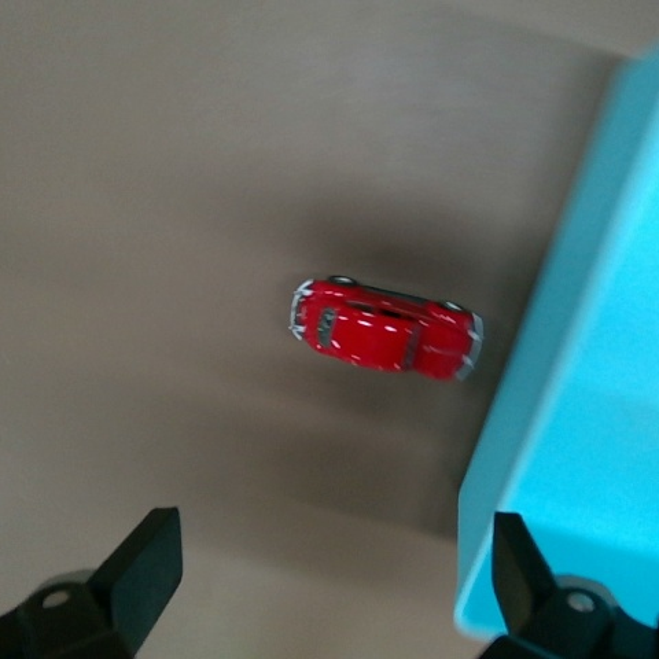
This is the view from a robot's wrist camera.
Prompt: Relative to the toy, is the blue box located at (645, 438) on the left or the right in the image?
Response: right

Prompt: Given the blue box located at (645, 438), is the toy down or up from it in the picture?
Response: up

